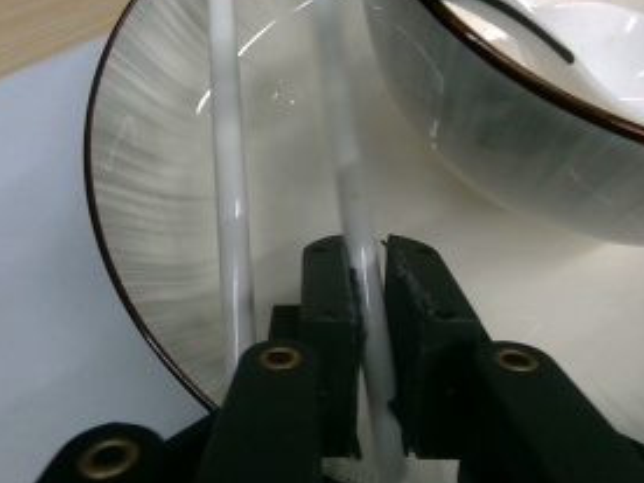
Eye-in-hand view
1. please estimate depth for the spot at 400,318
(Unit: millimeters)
83 millimeters
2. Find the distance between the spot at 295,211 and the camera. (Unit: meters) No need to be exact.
0.13 meters
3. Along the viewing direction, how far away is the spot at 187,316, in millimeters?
106 millimeters
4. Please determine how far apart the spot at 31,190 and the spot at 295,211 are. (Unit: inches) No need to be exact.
3 inches
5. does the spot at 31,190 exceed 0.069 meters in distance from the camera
yep
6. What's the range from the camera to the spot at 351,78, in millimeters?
148 millimeters
